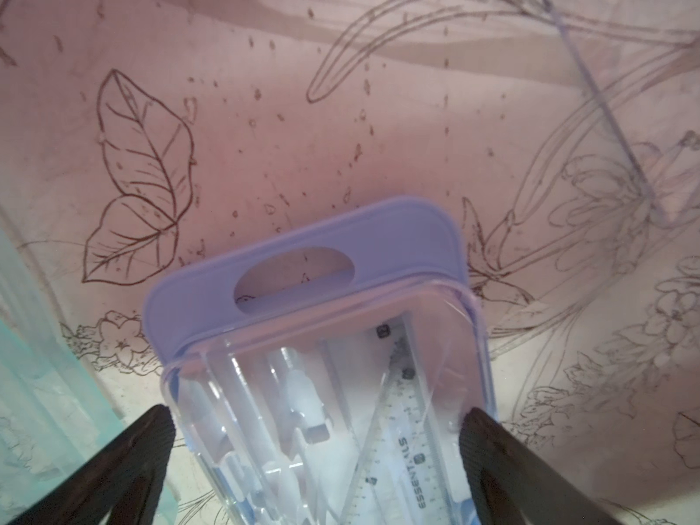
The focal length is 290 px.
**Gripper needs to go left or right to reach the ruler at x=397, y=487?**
To grasp the ruler at x=397, y=487, the jaws have to slide right.

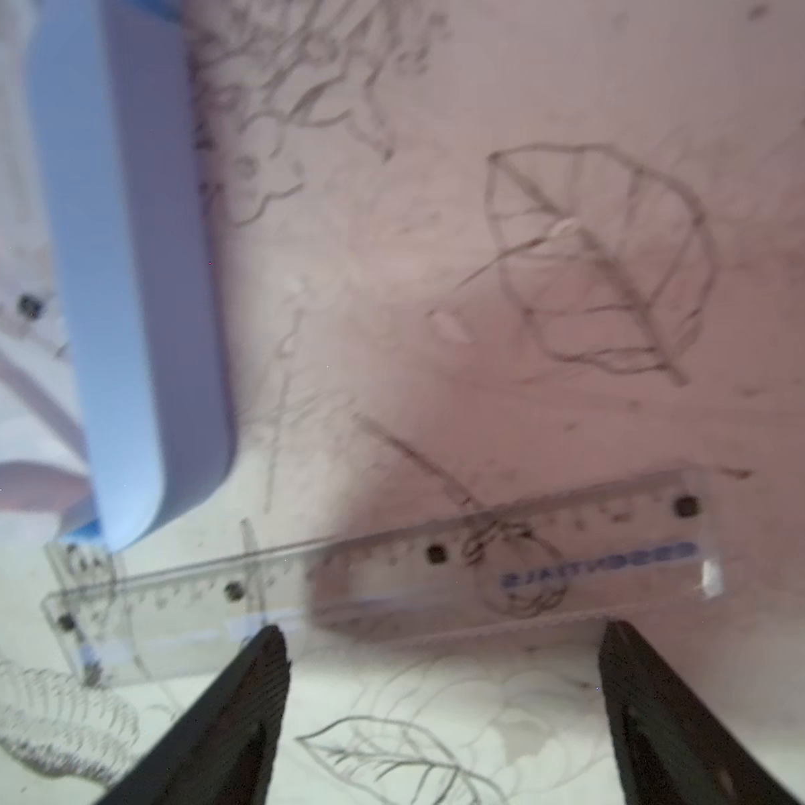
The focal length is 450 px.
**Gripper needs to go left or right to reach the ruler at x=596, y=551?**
To grasp the ruler at x=596, y=551, the jaws have to slide right.

